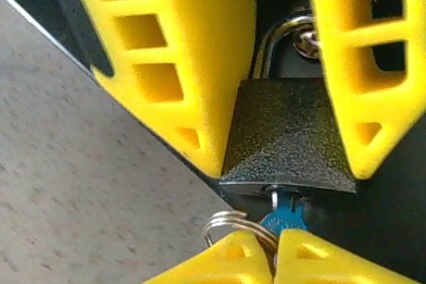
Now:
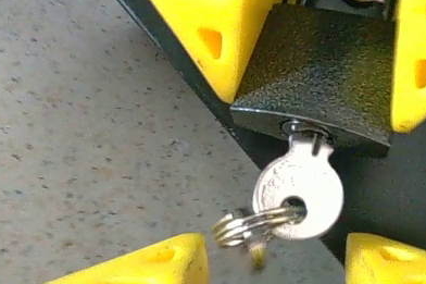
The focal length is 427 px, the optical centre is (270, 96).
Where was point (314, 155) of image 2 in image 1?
moved
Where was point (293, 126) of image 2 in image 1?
moved
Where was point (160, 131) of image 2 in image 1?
[178, 210]
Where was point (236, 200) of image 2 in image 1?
hidden
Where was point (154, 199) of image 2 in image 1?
hidden
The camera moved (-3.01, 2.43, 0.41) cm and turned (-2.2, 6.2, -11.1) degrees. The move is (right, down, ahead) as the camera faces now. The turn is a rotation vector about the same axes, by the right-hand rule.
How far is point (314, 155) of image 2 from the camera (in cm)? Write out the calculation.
In image 1: it moved, so can't triangulate
Depth by eye ~ 8.2 cm
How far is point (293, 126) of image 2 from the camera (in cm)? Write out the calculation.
In image 1: it moved, so can't triangulate
Depth by eye ~ 8.2 cm
